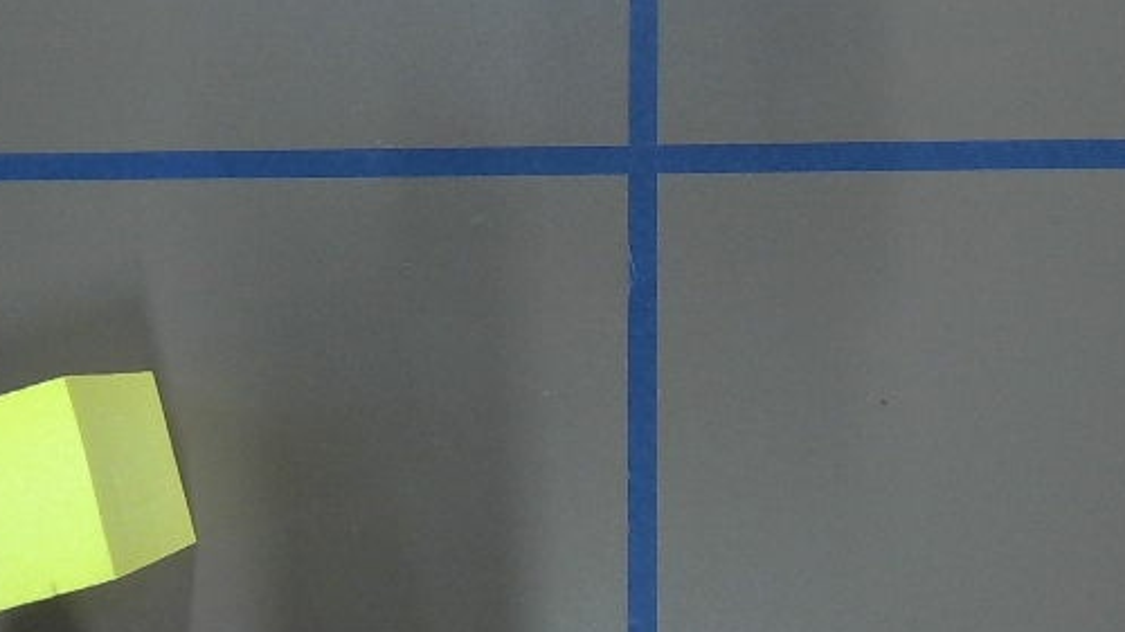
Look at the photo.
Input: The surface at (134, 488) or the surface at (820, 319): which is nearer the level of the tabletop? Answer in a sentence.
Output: Of the surface at (134, 488) and the surface at (820, 319), the surface at (820, 319) is lower.
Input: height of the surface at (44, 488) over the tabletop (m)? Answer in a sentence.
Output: Measured up from the tabletop, the surface at (44, 488) is at 0.06 m.
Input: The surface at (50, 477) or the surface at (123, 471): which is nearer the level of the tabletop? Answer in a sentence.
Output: Of the surface at (50, 477) and the surface at (123, 471), the surface at (123, 471) is lower.
